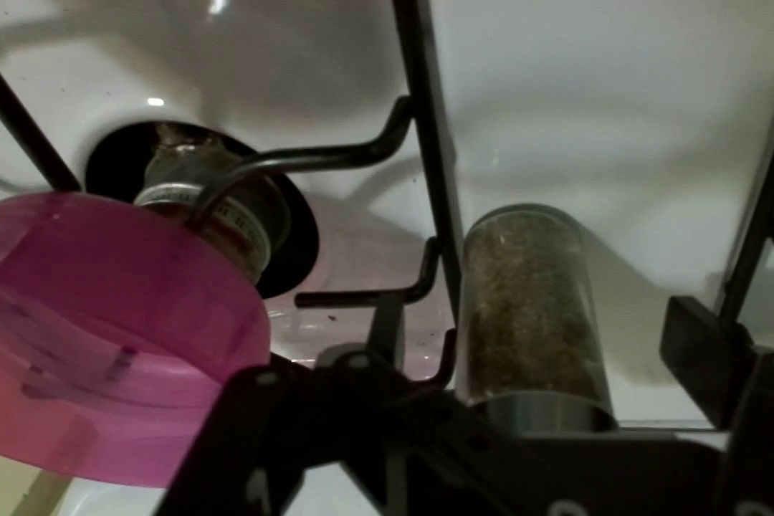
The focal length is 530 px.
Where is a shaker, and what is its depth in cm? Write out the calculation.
Location: (530, 309)
Endpoints: (458, 332), (593, 310)
Span in pixels = √((593 − 458)² + (332 − 310)²) = 137 px
True span ≈ 4.1 cm
Distance from the camera = focal length × true span / span in pixels = 530 × 4.1 / 137 = 15.9 cm
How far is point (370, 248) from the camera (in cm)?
23.8
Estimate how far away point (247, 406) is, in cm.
10.0
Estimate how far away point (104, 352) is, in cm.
21.5
